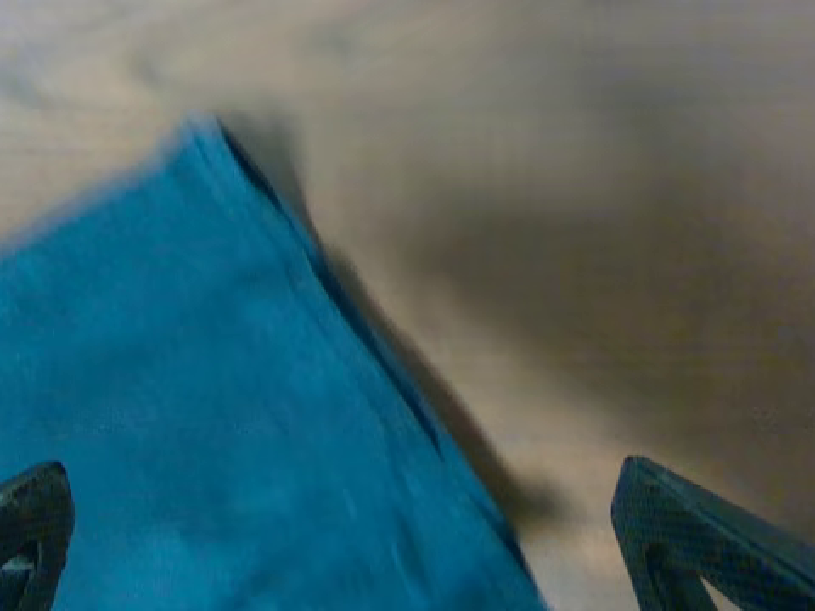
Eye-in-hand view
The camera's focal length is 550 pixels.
fingertips → the navy cloth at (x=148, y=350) = 18.8 cm
